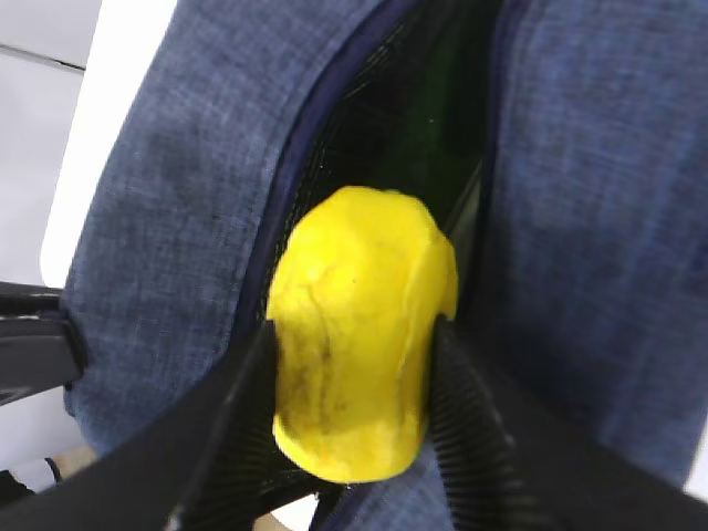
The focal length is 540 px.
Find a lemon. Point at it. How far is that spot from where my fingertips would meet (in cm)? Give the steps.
Where the fingertips would meet: at (351, 359), depth ≈ 12.1 cm
Lemon: at (365, 279), depth ≈ 10.6 cm
Ahead = object depth - fingertip depth = 10.6 - 12.1 = -1.5 cm
Right of the fingertips ≈ 0.3 cm
Down from the fingertips ≈ -1.9 cm
Distance = √(ahead² + right² + down²) = √((-1.5)² + 0.3² + (-1.9)²) = 2.4 cm
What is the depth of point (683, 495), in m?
0.061
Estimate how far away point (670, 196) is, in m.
0.106
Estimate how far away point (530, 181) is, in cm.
12.3
